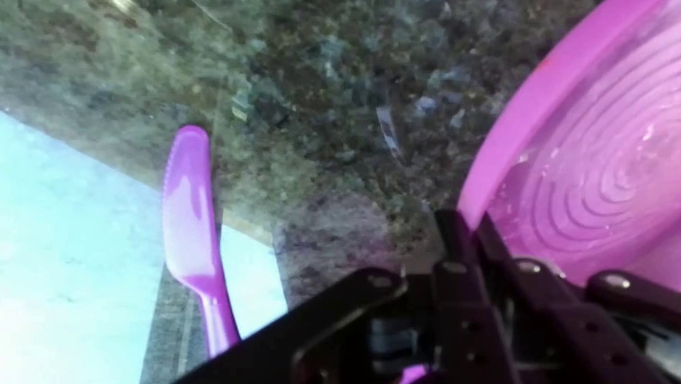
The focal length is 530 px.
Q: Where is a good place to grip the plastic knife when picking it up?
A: By its handle, gently.
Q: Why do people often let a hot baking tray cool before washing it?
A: Letting it cool helps avoid burns and keeps the metal from warping in cold water.
Q: Next: depth of point (72, 297) minus depth of point (242, 133). Report lengths in millimeters. Digits only.
A: 33
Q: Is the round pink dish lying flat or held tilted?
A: It is held tilted, with its rim at the black gripper.
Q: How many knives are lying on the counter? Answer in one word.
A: One
